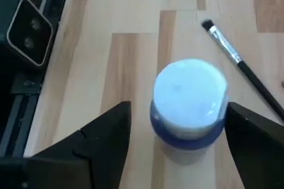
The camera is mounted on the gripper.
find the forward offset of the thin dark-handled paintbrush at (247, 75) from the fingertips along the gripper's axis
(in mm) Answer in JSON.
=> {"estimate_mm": 76}
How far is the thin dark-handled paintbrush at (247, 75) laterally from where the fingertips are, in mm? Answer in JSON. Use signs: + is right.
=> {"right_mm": 61}
